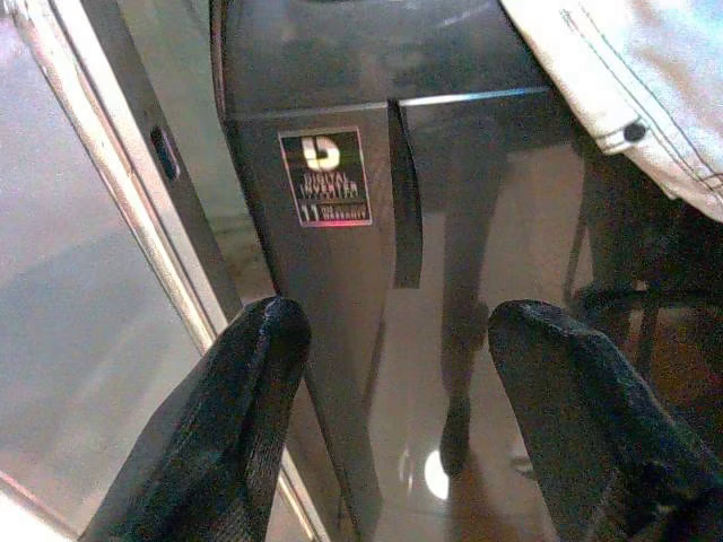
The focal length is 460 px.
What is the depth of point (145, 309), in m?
0.24
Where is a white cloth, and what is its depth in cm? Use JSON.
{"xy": [628, 62], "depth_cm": 18.1}
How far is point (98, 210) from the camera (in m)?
0.21
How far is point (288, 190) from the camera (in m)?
0.26
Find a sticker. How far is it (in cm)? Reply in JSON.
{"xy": [322, 158], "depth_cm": 24.8}
